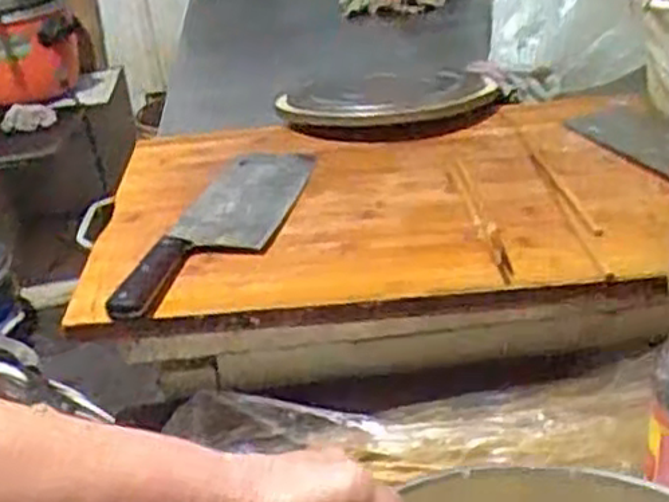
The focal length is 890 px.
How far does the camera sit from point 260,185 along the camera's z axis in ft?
2.901

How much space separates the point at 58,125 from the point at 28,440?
171.3cm

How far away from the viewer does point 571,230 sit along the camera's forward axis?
76.7 centimetres

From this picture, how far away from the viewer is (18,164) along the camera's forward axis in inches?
73.74

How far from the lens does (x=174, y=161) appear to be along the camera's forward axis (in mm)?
951

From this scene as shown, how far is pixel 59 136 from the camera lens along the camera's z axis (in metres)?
1.942

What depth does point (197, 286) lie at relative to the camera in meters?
0.745

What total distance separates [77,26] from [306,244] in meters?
1.531

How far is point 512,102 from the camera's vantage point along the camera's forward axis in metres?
1.041

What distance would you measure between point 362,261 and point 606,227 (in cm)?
20.8

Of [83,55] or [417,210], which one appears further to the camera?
[83,55]

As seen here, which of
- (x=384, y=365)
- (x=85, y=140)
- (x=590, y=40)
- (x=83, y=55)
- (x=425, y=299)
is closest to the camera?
(x=425, y=299)

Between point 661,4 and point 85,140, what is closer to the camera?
point 661,4

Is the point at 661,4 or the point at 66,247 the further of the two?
the point at 66,247

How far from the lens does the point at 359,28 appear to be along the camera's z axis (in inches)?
60.07

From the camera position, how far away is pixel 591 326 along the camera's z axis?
2.478 feet

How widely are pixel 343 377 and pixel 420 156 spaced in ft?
0.818

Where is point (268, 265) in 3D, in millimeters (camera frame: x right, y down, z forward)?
(-56, 12, 756)

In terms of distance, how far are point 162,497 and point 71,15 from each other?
190.5cm

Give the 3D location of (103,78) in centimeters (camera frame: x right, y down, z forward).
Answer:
(-54.6, -40.8, 208.4)

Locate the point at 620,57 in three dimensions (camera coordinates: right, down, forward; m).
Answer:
(0.335, -0.227, 1.056)

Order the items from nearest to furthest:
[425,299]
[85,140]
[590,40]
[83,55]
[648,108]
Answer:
[425,299]
[648,108]
[590,40]
[85,140]
[83,55]

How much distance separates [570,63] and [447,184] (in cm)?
30.0
